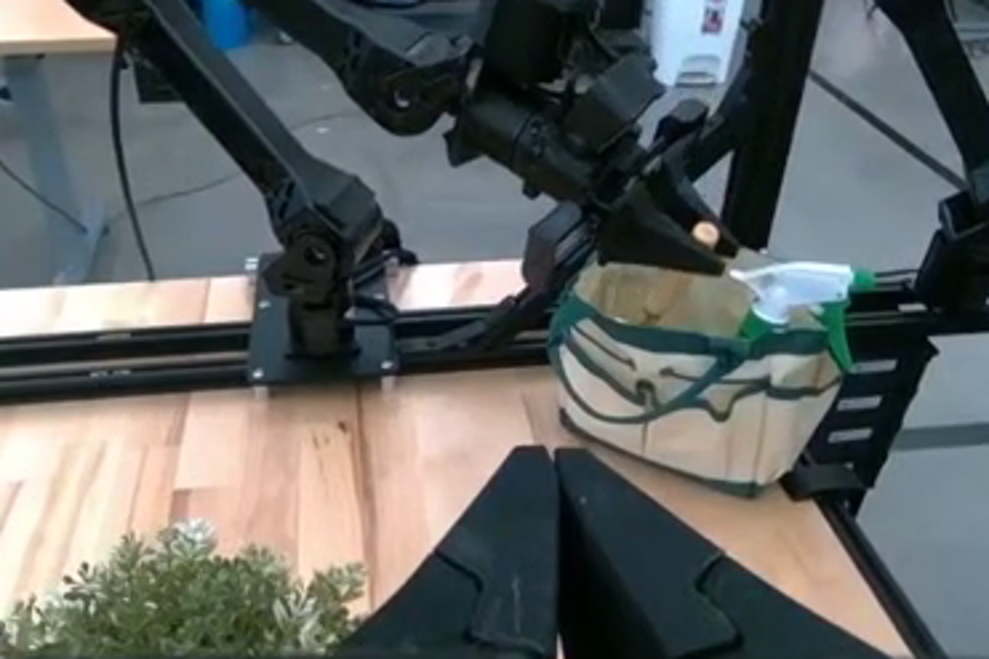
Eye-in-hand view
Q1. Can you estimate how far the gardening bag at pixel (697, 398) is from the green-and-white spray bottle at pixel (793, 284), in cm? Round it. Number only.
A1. 11

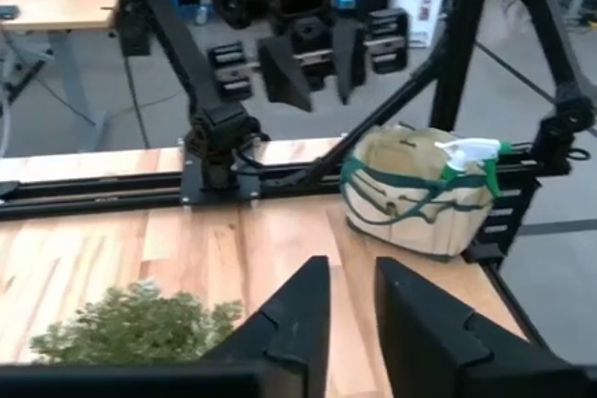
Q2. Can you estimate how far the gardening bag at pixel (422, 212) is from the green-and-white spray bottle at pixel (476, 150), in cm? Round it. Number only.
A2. 11

